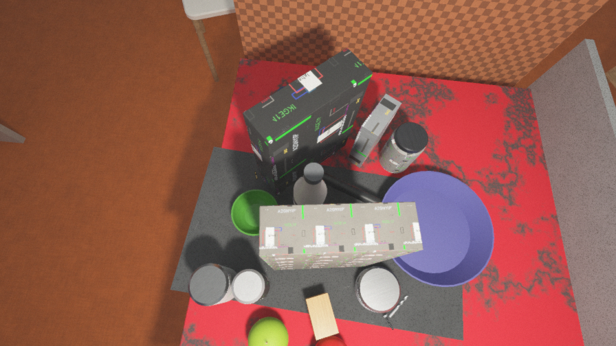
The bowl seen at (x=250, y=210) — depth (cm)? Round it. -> 66 cm
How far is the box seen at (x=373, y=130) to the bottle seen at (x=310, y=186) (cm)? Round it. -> 18 cm
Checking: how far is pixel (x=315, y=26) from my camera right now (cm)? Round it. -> 77 cm
